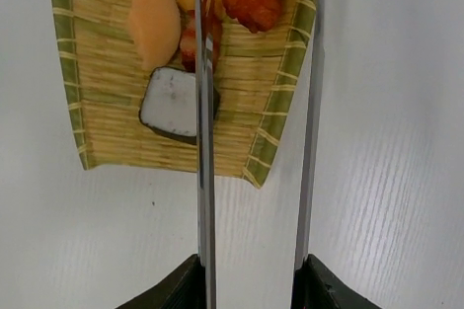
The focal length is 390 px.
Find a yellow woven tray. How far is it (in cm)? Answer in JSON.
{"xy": [106, 81], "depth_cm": 25.7}
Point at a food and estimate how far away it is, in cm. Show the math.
Location: (154, 14)
Edges: (128, 18), (180, 16)
Span in pixels = √((180 − 128)² + (18 − 16)²) = 52 px
Physical span ≈ 3.4 cm
Depth = focal length × physical span / span in pixels = 390 × 3.4 / 52 = 25.5 cm
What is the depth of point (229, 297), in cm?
30.2
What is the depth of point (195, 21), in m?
0.247
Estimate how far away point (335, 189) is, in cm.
28.1
